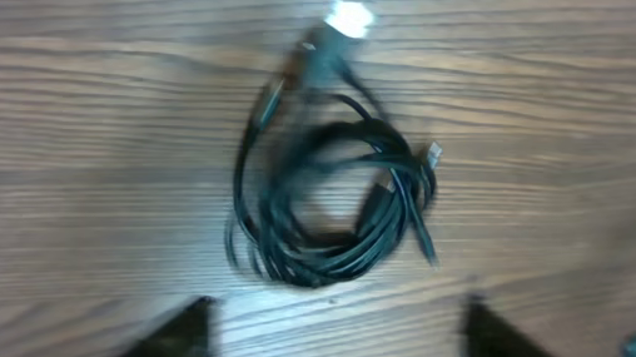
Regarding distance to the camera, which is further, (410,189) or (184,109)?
(410,189)

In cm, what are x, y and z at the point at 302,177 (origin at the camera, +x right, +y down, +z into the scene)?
(-1.0, -0.1, 26.5)

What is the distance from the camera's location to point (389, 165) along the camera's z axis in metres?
0.265

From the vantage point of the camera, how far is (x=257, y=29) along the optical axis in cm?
23.3

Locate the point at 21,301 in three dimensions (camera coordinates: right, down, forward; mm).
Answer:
(-191, 79, 275)

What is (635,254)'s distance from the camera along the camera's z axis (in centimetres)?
31.7

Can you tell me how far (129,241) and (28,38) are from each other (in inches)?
5.01

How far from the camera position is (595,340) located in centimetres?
34.4

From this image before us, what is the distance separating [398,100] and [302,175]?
3.07 inches

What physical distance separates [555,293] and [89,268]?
1.141 ft

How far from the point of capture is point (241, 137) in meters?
0.253

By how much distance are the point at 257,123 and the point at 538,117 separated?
0.189m

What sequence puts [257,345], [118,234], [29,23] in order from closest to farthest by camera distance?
[29,23] → [118,234] → [257,345]

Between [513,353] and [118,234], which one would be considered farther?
[118,234]

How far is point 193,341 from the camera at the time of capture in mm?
88

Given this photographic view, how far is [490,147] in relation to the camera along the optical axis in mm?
272

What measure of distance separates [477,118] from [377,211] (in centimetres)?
9.1

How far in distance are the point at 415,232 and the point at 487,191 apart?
0.060 meters

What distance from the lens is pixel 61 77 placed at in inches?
9.14

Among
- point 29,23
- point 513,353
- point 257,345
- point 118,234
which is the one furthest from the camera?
point 257,345

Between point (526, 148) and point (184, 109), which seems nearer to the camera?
point (184, 109)

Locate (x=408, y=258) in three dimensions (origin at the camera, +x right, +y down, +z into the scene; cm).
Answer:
(6.7, 5.8, 29.4)

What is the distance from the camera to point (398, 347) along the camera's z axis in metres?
0.321
